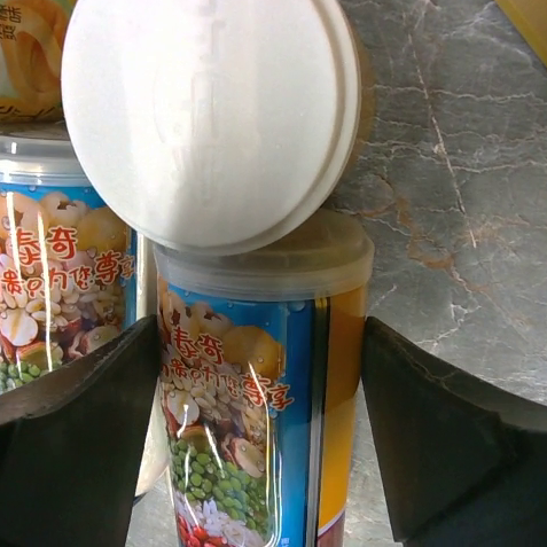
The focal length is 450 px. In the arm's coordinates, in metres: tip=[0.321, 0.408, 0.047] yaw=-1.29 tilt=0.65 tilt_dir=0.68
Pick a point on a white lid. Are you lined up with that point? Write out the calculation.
White lid: pixel (211, 110)
Spot straight below the gripper: (258, 323)
Error right in the picture: about 0.004 m
Error up in the picture: about 0.065 m
Picture right, in the arm's axes = (cos(yaw), sin(yaw)) = (cos(-1.29), sin(-1.29)) = (0.277, -0.961)
Picture up, in the arm's axes = (-sin(yaw), cos(yaw)) = (0.961, 0.277)
Move = error right * picture right + error up * picture up = 0.004 * (0.277, -0.961) + 0.065 * (0.961, 0.277) = (0.064, 0.014) m
Target = tip + move = (0.321, 0.408) + (0.064, 0.014) = (0.385, 0.422) m
Distance to move = sqrt(0.064^2 + 0.014^2) = 0.066 m
Lined up (within 0.02 m)? 0.066 >= 0.02, so no
